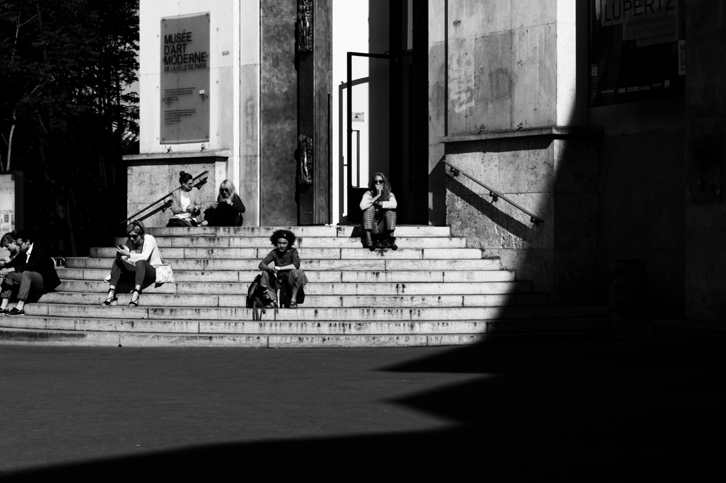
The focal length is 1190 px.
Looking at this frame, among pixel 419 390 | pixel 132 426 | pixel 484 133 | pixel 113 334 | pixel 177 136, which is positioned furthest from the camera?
pixel 177 136

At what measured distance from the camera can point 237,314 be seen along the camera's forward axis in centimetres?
1614

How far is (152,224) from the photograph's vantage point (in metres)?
22.9

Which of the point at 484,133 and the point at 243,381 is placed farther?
the point at 484,133

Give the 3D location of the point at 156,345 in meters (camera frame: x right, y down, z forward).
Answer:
(-2.70, 1.36, 15.54)

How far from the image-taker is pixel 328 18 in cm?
2260

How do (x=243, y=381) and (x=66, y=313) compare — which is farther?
(x=66, y=313)

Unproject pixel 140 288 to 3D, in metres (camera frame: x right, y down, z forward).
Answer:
(-3.20, 0.67, 17.11)

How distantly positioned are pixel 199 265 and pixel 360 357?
5.35m

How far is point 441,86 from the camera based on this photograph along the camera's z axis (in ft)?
65.1

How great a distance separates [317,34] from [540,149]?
619 centimetres

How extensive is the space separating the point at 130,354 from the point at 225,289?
316cm

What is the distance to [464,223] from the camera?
1925 centimetres

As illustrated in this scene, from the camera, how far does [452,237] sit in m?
19.3

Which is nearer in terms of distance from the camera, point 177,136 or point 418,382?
point 418,382

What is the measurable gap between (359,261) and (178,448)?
10154mm

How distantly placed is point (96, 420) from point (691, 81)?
9.26m

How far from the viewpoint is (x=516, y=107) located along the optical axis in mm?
18418

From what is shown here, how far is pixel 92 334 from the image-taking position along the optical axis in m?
15.8

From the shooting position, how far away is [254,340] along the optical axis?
15266 mm

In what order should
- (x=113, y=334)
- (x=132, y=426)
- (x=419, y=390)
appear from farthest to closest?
(x=113, y=334) > (x=419, y=390) > (x=132, y=426)

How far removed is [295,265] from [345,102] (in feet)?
23.6

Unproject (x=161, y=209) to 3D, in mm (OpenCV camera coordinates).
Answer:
(-3801, -608, 22486)
